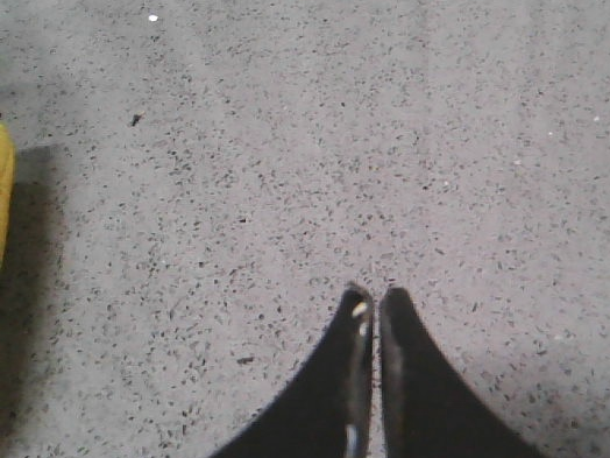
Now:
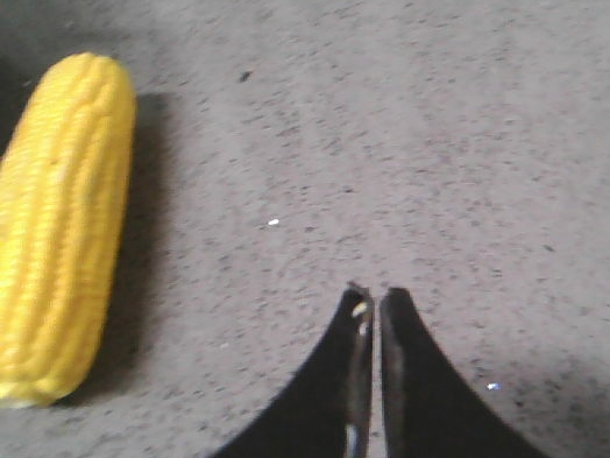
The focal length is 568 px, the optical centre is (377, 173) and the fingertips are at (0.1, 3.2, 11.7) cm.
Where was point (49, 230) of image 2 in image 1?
out of view
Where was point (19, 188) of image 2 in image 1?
out of view
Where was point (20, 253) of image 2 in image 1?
out of view
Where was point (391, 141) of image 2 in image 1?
[285, 168]
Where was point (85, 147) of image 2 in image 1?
out of view
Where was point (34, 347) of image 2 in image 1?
out of view
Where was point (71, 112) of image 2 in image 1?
out of view
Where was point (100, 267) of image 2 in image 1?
out of view
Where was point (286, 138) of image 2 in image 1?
[178, 176]
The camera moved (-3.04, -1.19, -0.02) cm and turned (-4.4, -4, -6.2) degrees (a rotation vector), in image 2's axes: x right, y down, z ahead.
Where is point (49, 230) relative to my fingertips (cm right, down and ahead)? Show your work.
Match in image 1: out of view, so can't triangulate
Depth by eye ≈ 20.6 cm
Right of the camera ≈ -11.7 cm
Down from the camera ≈ 2.1 cm
Offset = (right, down, depth) − fingertips = (-11.7, 2.1, 20.6) − (0.1, 3.2, 11.7) = (-11.8, -1.1, 8.9) cm
If I closed now, would that point be between the fingertips? no
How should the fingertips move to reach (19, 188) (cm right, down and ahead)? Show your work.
Match in image 1: out of view, so can't triangulate
Depth by eye ≈ 21.3 cm
Right of the camera ≈ -13.2 cm
Down from the camera ≈ 0.6 cm
Offset = (right, down, depth) − fingertips = (-13.2, 0.6, 21.3) − (0.1, 3.2, 11.7) = (-13.3, -2.6, 9.6) cm
If I closed now, would that point be between the fingertips? no
